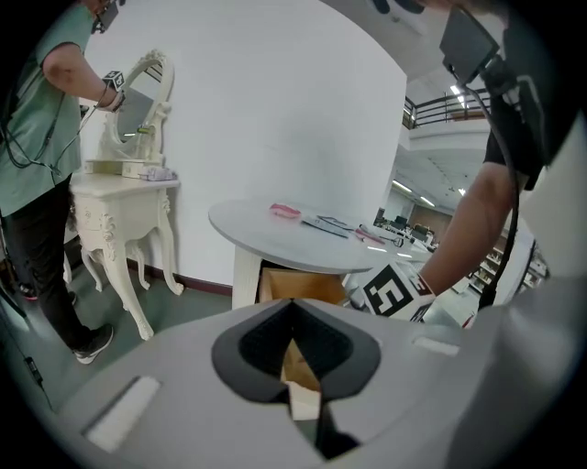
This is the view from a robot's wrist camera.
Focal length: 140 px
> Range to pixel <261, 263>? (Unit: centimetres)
38.2cm.
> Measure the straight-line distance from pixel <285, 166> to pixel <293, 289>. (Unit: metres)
0.600m.
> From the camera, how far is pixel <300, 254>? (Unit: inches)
8.8in.
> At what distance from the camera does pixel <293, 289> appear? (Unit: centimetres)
40.0cm.
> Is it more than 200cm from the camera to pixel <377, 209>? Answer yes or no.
No.
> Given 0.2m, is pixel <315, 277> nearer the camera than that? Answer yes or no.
No.
